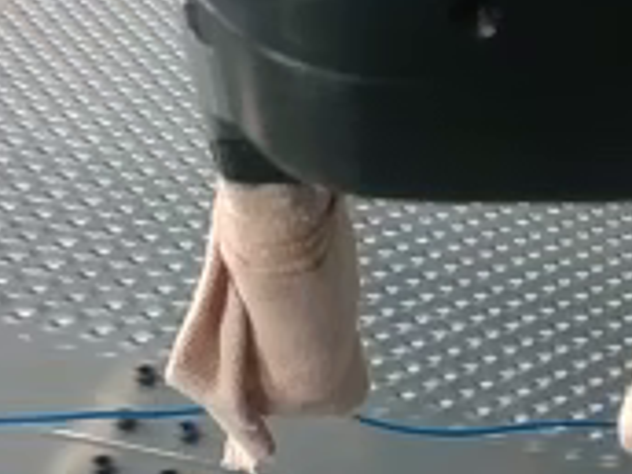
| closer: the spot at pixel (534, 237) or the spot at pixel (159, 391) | the spot at pixel (159, 391) |
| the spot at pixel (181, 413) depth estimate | 547 millimeters |
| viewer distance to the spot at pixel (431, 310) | 626 millimeters |
